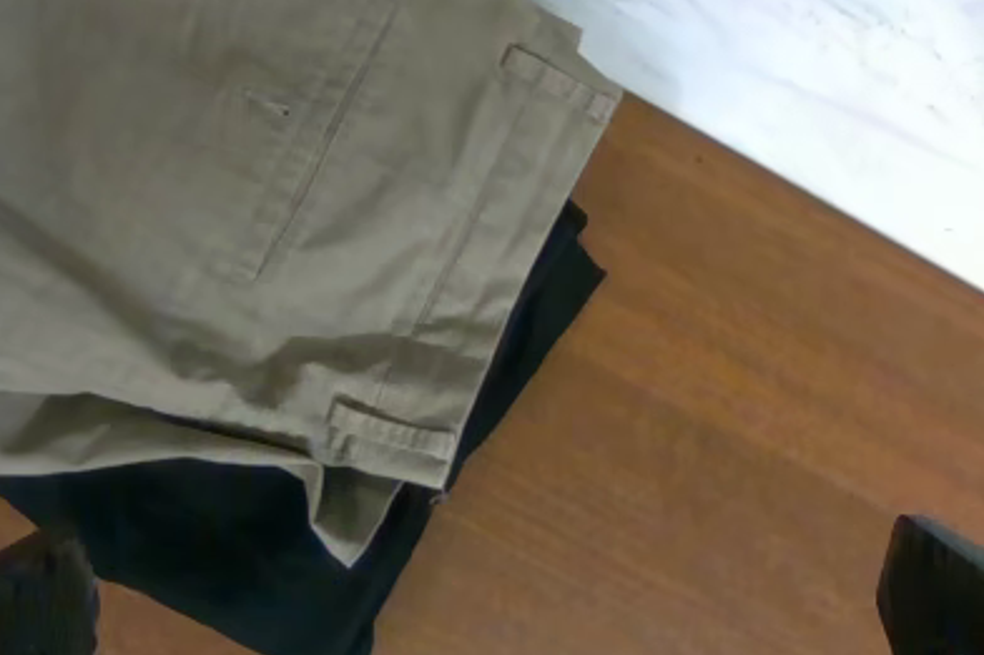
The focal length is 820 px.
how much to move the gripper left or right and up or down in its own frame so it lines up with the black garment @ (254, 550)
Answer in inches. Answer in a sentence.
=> Move the gripper 3.9 inches to the left and 6.9 inches down.
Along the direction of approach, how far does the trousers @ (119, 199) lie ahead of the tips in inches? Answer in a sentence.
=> To be level with the trousers, the gripper must still advance 9.1 inches.
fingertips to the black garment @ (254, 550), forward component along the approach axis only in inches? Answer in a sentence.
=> The gripper's remaining advance to be level with the black garment is 7.1 inches.
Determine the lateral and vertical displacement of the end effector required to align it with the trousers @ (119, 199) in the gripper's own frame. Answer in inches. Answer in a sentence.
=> It's 5.8 inches to the left and 1.6 inches down in the gripper's frame.
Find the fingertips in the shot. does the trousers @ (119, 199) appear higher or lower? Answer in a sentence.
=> In the shot, the trousers @ (119, 199) appears higher than the fingertips.
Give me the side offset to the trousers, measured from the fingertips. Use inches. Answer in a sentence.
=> The left/right gap between the gripper fingers and the trousers measures 5.8 inches to the left.
